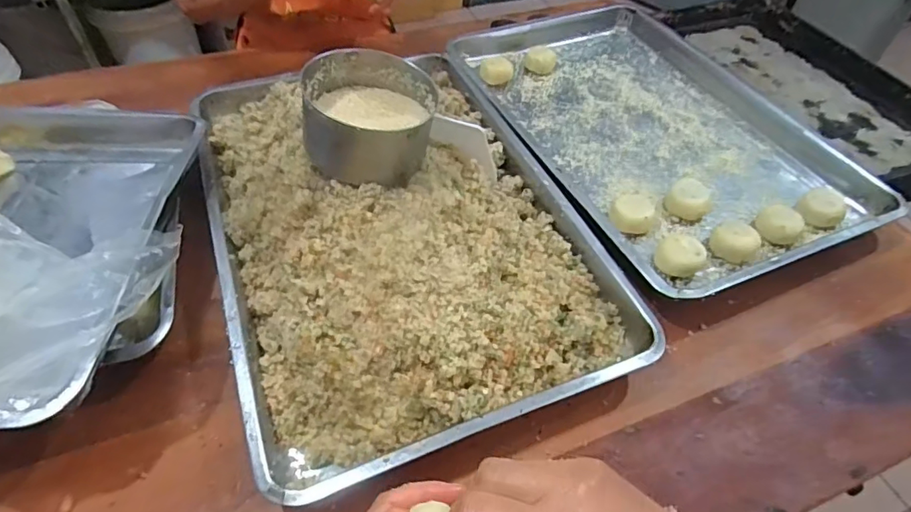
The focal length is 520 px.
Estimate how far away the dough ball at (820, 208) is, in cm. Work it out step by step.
Endpoints: (795, 207), (846, 207)
Real size ≈ 6.7 cm
Size in pixels = 846 - 795 = 51 px
Depth = focal length × real size / size in pixels = 520 × 6.7 / 51 = 68.3 cm
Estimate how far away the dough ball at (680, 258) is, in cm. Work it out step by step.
Endpoints: (653, 255), (707, 255)
Real size ≈ 6.3 cm
Size in pixels = 707 - 653 = 54 px
Depth = focal length × real size / size in pixels = 520 × 6.3 / 54 = 60.7 cm
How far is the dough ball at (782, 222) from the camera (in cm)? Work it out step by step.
Endpoints: (753, 224), (805, 224)
Real size ≈ 6.5 cm
Size in pixels = 805 - 753 = 52 px
Depth = focal length × real size / size in pixels = 520 × 6.5 / 52 = 65.0 cm
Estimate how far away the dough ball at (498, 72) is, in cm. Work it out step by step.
Endpoints: (478, 71), (514, 71)
Real size ≈ 5.9 cm
Size in pixels = 514 - 478 = 36 px
Depth = focal length × real size / size in pixels = 520 × 5.9 / 36 = 85.2 cm
